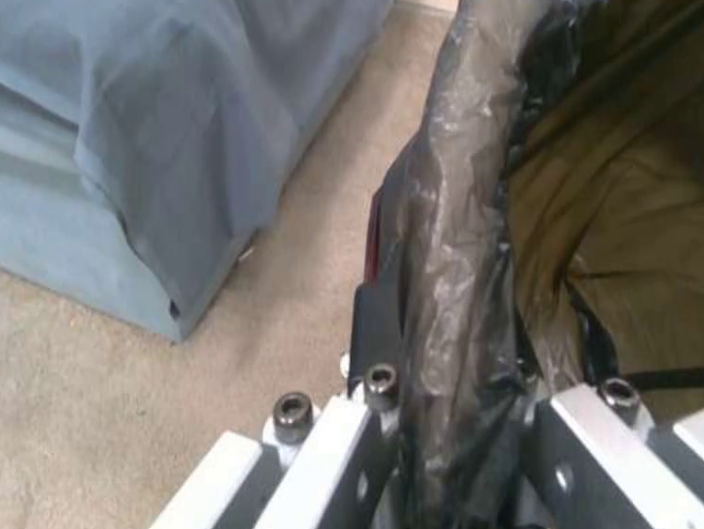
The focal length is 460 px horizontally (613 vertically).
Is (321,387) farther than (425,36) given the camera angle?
No

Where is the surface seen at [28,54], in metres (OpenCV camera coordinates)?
(-0.178, -0.087, 0.260)

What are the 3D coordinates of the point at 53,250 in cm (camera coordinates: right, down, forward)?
(-27.5, -0.9, 43.9)

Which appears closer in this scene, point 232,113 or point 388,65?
point 232,113

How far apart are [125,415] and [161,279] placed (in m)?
0.172

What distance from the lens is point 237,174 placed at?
35.5 centimetres

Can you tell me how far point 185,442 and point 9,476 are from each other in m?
0.140

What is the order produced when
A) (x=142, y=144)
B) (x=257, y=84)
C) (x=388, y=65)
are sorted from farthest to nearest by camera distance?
(x=388, y=65) > (x=257, y=84) > (x=142, y=144)

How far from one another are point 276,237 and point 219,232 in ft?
0.710

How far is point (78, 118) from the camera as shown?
25.7cm

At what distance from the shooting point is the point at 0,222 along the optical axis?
1.446ft

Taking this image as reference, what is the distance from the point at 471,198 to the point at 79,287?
0.477m

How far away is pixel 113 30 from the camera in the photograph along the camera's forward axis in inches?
10.44

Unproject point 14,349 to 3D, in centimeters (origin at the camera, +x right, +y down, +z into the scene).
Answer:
(-33.4, 6.3, 47.3)

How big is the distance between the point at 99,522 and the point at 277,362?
0.578 ft

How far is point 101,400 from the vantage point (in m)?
0.445

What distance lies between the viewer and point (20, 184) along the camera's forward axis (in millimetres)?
383

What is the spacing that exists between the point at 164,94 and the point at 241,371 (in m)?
0.240

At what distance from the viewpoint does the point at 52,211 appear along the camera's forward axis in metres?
0.393

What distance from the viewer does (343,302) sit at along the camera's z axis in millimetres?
516

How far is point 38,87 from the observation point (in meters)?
0.261

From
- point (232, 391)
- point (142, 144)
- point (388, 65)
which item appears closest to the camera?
point (142, 144)

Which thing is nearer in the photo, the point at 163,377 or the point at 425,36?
the point at 163,377
